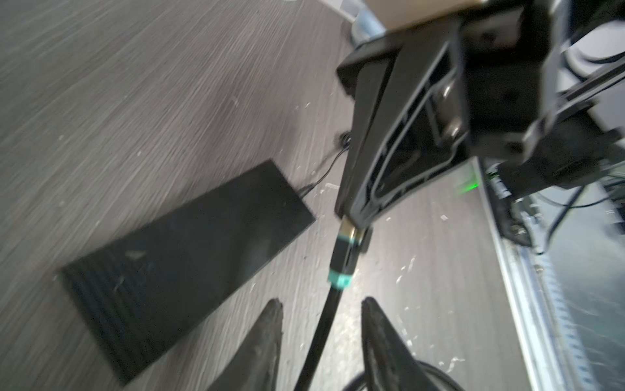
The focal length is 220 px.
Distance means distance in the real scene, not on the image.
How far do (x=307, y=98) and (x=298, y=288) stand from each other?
21.6cm

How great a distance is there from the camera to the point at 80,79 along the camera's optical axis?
182 millimetres

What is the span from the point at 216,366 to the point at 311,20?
1.486 ft

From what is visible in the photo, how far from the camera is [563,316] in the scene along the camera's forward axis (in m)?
0.313

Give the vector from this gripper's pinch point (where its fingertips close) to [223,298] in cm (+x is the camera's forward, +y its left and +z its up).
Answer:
(4.2, 6.0, -1.5)

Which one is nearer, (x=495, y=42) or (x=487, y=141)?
(x=495, y=42)

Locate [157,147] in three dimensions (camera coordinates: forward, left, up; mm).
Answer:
(184, 137, 31)

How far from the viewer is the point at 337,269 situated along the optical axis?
0.329 feet

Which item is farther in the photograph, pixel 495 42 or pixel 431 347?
pixel 431 347

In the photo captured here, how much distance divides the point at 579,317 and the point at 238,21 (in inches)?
25.21

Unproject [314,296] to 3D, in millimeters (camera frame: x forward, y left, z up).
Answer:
(186, 4, -87)

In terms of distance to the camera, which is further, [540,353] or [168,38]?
[540,353]

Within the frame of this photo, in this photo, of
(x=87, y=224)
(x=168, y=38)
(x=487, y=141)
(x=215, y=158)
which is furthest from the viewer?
(x=168, y=38)

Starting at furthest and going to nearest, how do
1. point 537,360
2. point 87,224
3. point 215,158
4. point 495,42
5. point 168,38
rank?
1. point 537,360
2. point 168,38
3. point 215,158
4. point 87,224
5. point 495,42

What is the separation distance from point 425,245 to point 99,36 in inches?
15.56

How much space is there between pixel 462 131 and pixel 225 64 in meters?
0.256

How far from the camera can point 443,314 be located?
9.18 inches

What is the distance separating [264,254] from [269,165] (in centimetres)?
7.1

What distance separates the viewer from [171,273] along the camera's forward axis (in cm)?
13.1

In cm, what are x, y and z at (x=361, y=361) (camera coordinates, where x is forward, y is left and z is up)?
(17.9, -3.4, -13.4)

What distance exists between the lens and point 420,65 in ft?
0.302

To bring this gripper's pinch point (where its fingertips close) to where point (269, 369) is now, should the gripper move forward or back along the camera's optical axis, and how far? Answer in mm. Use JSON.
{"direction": "back", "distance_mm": 18}

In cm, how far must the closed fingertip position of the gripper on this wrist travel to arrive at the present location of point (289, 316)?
9.2

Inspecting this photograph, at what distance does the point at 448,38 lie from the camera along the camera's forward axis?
0.089m

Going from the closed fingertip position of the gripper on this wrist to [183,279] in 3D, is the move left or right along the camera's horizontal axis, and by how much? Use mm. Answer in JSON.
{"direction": "left", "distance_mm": 82}

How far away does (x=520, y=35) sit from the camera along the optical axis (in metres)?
0.084

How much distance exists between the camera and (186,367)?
0.136 m
